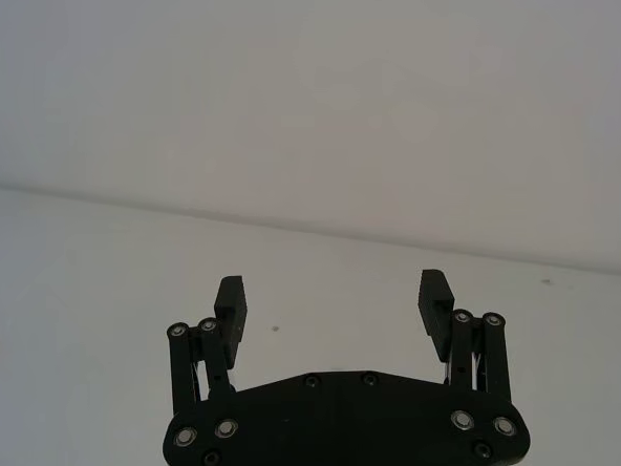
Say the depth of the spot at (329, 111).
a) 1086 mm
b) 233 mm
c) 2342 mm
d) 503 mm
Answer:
d)
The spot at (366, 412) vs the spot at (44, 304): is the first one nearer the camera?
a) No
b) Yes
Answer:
b)
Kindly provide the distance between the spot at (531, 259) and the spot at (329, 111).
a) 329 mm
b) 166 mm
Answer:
a)
